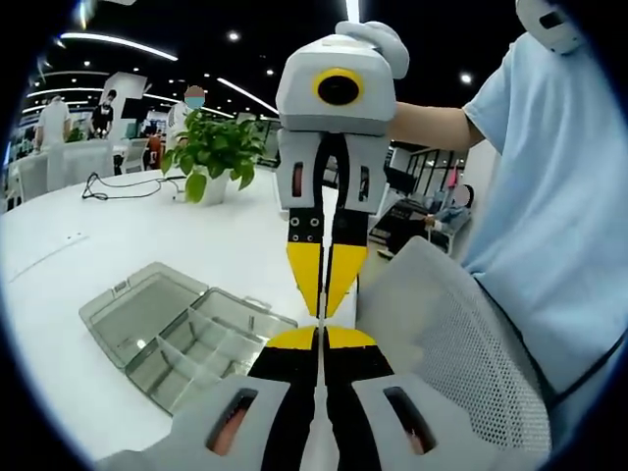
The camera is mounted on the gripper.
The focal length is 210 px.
Query: How far is pixel (307, 322) to the box located at (182, 329), in cm? Round it. Format: JSON
Result: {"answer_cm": 17}
Query: Please report the distance between the lens and the box located at (182, 329). Give it in cm. Round it. Format: JSON
Result: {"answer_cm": 17}
Query: Work out how much farther pixel (193, 309) lies from the camera than pixel (336, 81) does. Give it in cm. Round it. Format: JSON
Result: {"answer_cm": 10}
Query: Give me the direct distance from pixel (336, 81) to pixel (340, 209). Give it in cm. Round it. Format: JSON
Result: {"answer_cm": 8}
Query: Find the distance between pixel (254, 348) and the camera. Give it in cm. Round it. Format: JSON
Result: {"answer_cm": 21}
Query: Under 7.2 cm from the camera, pixel (309, 123)? Format: JSON
Result: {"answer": false}
